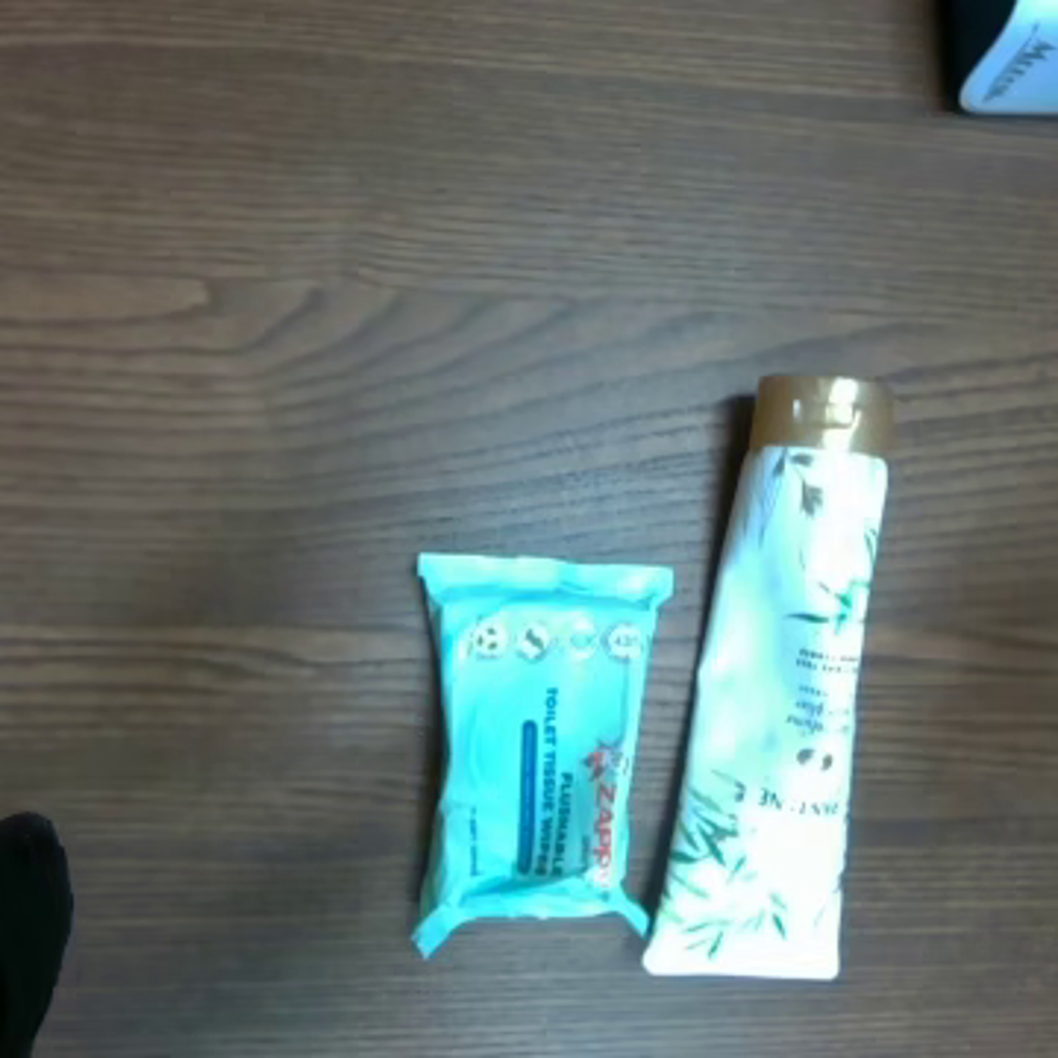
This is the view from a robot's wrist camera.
The segment joining the tube at pixel (759,847) and the blue packet at pixel (542,621) has a length of one hundred four millimetres.
The tube at pixel (759,847) has a width of fifty-three millimetres.
The overall length of the tube at pixel (759,847) works out to two hundred six millimetres.
The depth of the tube at pixel (759,847) is three hundred sixteen millimetres.
